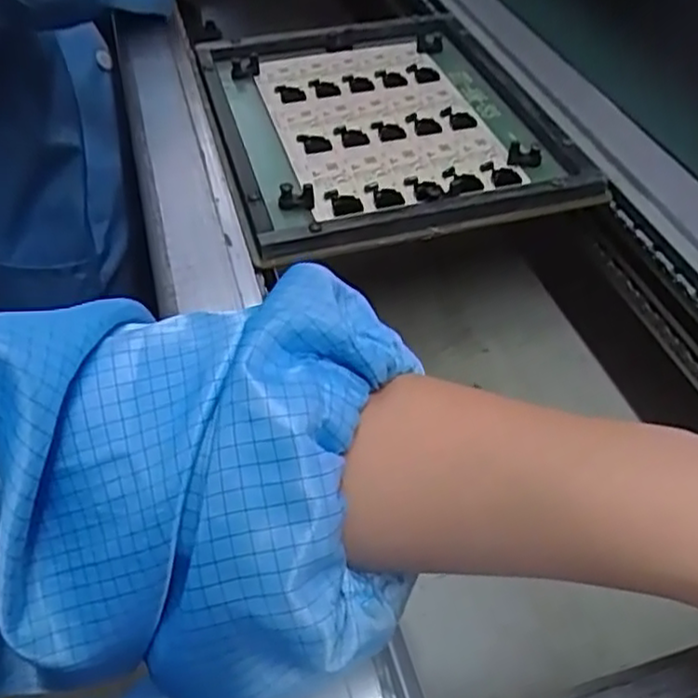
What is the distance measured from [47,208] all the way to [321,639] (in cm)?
68.4

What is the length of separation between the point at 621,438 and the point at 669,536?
0.097ft

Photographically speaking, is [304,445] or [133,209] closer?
[304,445]

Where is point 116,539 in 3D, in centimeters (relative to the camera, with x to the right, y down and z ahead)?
(-6.7, 5.5, 20.1)

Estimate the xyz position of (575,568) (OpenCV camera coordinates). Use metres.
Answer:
(0.062, 0.060, 0.188)

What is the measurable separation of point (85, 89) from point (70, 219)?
0.447 ft

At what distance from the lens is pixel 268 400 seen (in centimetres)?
17.5

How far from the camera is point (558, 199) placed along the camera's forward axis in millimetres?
382

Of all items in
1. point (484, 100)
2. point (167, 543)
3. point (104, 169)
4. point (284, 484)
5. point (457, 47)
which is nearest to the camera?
point (284, 484)

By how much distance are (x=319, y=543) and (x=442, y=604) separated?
0.617ft

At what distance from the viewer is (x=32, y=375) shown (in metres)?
0.181

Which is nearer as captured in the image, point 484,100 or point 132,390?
point 132,390

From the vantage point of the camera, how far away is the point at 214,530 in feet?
0.569

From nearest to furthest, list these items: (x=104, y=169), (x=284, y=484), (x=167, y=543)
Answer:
1. (x=284, y=484)
2. (x=167, y=543)
3. (x=104, y=169)

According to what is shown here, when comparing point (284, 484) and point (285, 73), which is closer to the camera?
point (284, 484)

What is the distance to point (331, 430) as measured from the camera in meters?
0.186

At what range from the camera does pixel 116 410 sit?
20.5 cm

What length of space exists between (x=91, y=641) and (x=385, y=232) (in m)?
0.242

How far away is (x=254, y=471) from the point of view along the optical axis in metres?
0.173

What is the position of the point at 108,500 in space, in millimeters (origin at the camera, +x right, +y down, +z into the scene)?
(-70, 44, 202)

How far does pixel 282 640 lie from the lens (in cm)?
17.7

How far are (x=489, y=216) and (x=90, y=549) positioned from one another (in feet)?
0.872

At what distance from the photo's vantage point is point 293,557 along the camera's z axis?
0.565ft
